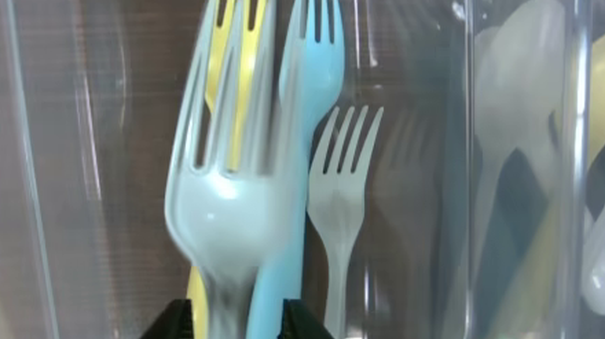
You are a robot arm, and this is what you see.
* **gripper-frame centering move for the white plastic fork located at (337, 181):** right by 4.2 cm; down by 2.1 cm
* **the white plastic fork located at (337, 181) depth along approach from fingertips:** 10.1 cm
